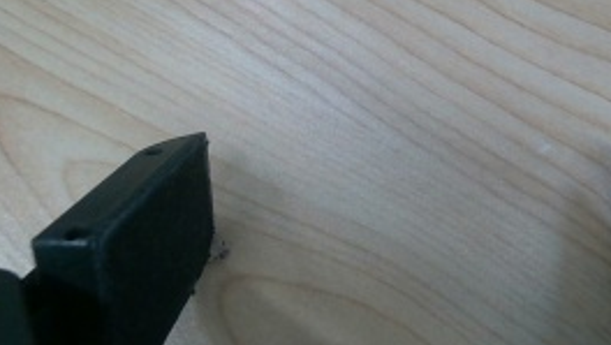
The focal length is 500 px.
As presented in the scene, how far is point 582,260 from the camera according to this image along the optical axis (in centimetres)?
9.5

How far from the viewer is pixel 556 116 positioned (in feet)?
0.35

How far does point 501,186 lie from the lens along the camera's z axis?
103 mm

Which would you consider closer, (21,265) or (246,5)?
(21,265)

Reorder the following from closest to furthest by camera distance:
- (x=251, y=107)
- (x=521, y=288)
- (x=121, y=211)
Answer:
1. (x=121, y=211)
2. (x=521, y=288)
3. (x=251, y=107)

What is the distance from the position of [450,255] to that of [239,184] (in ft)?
0.15

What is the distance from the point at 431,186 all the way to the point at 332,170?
0.02 metres

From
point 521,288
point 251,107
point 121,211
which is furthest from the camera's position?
point 251,107

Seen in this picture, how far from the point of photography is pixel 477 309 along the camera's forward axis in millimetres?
94

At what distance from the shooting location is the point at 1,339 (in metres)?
0.06

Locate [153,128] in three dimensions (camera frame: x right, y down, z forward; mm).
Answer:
(-34, -10, 118)

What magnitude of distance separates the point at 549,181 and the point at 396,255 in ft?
0.12

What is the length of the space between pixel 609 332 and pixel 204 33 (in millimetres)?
111

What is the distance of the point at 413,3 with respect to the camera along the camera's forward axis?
12.5cm

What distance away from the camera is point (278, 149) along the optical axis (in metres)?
0.11

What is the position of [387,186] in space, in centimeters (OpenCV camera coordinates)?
(1.8, 0.3, 10.6)

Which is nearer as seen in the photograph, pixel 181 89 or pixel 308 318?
pixel 308 318

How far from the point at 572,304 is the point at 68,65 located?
0.12 metres

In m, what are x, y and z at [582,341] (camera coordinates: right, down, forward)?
(0.051, 0.031, 0.089)

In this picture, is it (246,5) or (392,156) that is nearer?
(392,156)

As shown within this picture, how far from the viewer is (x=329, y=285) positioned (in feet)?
0.33

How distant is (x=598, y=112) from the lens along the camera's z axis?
10.7 centimetres

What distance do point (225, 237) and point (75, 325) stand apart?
0.140ft
